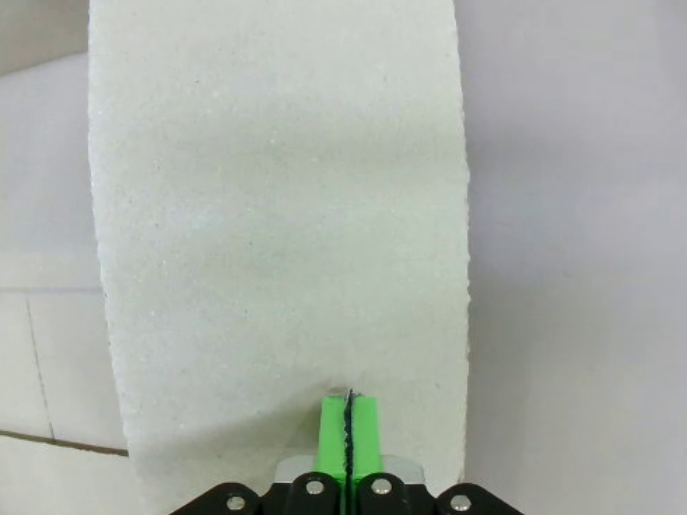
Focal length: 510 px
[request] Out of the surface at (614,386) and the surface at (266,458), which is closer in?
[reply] the surface at (266,458)
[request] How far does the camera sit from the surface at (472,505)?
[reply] ~93 mm
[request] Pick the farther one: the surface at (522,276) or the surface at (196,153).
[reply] the surface at (522,276)
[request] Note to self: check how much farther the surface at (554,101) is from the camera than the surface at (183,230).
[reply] ~74 mm
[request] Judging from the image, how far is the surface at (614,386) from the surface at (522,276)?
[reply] ~75 mm
